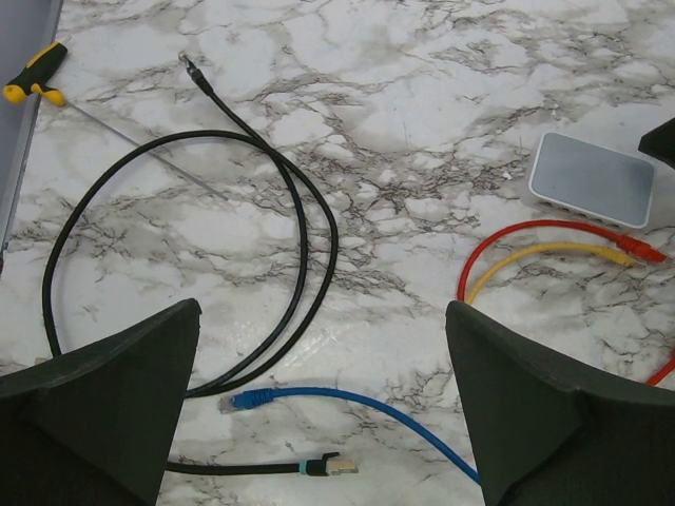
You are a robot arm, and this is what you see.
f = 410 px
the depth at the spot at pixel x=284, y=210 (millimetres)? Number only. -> 378
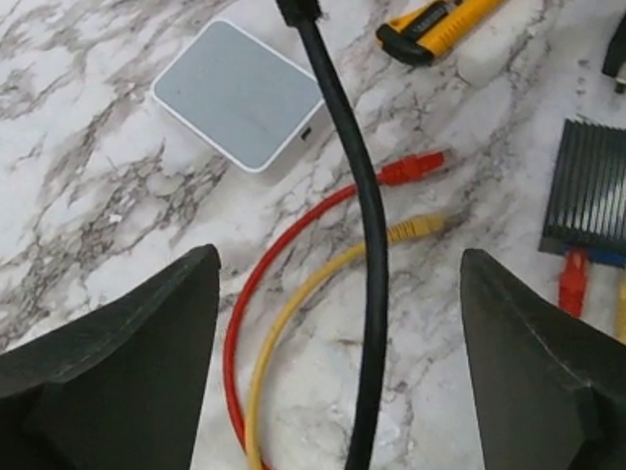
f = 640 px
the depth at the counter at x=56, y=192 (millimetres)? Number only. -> 426
